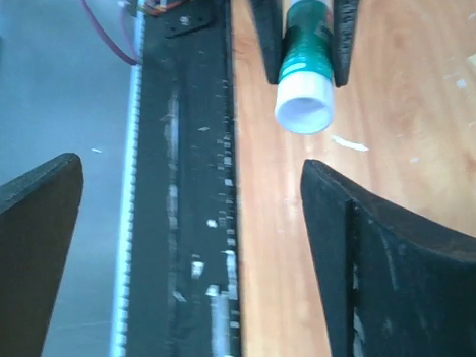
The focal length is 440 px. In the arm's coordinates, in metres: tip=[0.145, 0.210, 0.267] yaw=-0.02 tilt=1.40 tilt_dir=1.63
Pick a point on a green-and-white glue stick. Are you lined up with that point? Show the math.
Green-and-white glue stick: at (305, 80)
Spot straight below the gripper: (338, 275)
Gap right in the image ≈ 0.043 m, after correcting for the viewing angle (in raw pixels, the point is left of the landing spot)
Gap up in the image ≈ 0.024 m
Image right, in the arm's axes = (cos(yaw), sin(yaw)) = (cos(-0.02), sin(-0.02)) = (1.000, -0.020)
Image up, in the arm's axes = (-sin(yaw), cos(yaw)) = (0.020, 1.000)
Move = gap right · image right + gap up · image up = 0.043 · (1.000, -0.020) + 0.024 · (0.020, 1.000) = (0.043, 0.023) m
New position = tip + move = (0.145, 0.210) + (0.043, 0.023) = (0.188, 0.233) m
Distance to move = √(0.043² + 0.023²) = 0.049 m
Lined up (within 0.02 m)? 0.049 ≥ 0.02, so no
